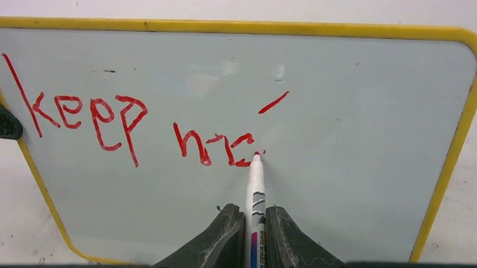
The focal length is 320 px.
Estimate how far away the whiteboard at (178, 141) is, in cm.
21.6
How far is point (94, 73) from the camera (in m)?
0.194
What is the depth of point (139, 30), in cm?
17.4
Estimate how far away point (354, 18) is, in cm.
46.3
